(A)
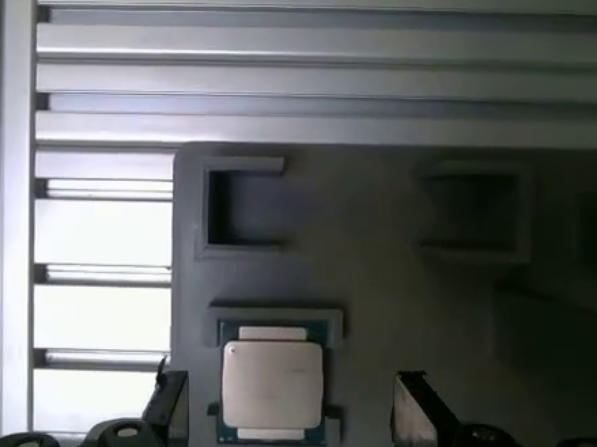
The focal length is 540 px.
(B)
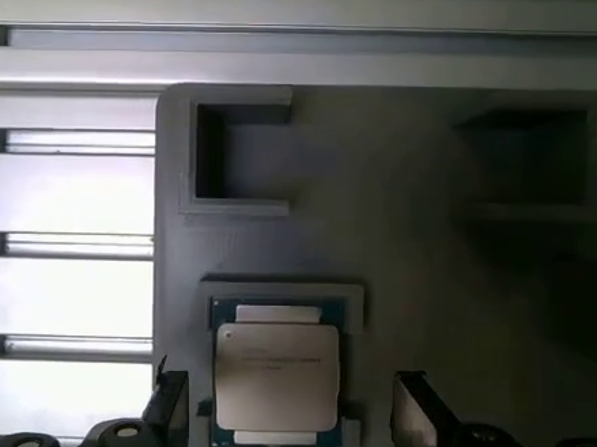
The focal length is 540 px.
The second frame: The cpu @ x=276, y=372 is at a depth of 0.183 m.
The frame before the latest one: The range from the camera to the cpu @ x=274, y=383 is 0.226 m.
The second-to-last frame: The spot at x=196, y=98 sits 0.241 m from the camera.
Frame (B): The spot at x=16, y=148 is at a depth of 0.197 m.
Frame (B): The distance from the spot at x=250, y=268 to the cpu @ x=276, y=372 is 0.038 m.
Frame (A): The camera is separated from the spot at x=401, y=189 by 0.243 m.
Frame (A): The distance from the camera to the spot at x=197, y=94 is 0.241 m.
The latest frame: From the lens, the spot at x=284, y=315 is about 0.185 m away.
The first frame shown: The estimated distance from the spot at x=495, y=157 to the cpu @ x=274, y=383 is 0.139 m.
